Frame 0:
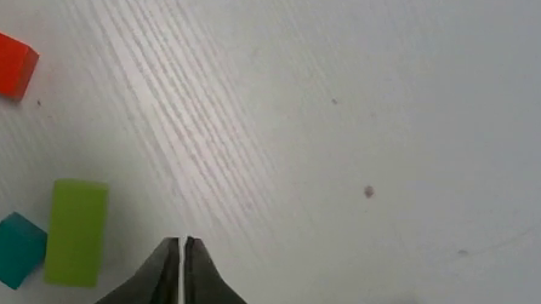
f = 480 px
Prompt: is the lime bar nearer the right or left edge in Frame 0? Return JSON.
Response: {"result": "left"}

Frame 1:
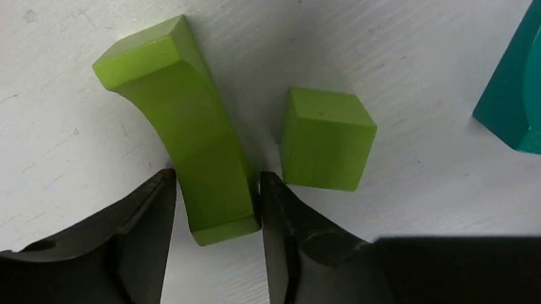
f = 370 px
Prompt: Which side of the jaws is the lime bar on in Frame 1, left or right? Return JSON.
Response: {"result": "left"}

